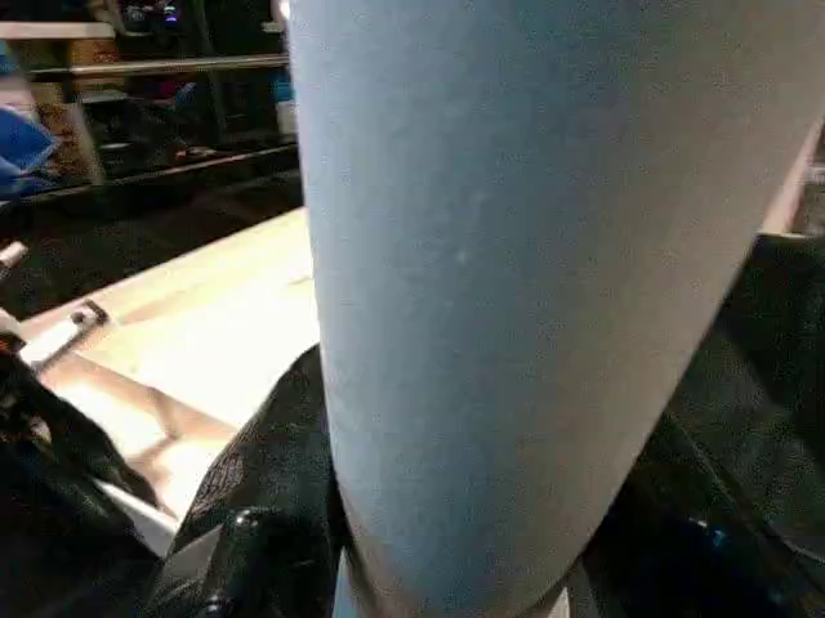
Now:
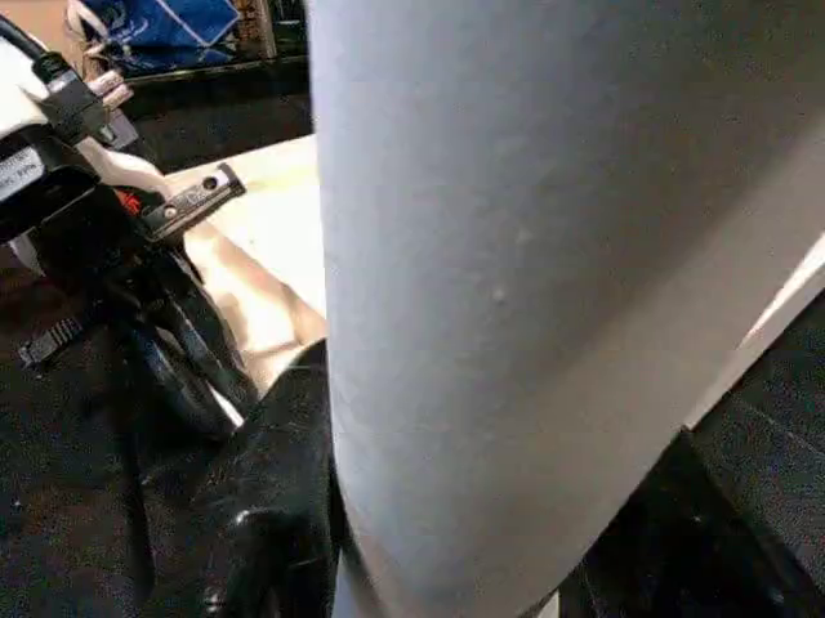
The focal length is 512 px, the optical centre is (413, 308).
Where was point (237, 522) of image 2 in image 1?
on the gripper
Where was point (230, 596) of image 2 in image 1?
on the gripper
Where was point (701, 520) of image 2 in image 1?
on the gripper
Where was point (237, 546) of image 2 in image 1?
on the gripper
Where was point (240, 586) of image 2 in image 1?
on the gripper
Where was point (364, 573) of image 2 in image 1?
on the gripper
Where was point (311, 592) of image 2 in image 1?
on the gripper
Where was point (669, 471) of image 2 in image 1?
on the gripper
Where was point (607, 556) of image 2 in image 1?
on the gripper
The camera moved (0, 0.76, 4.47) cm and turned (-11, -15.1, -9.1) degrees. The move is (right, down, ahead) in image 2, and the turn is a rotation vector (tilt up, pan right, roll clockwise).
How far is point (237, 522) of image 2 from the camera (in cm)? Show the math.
In image 1: it moves with the camera, so can't triangulate
Estimated depth ≈ 5.6 cm
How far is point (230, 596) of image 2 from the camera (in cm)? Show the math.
In image 1: it moves with the camera, so can't triangulate
Estimated depth ≈ 5.0 cm
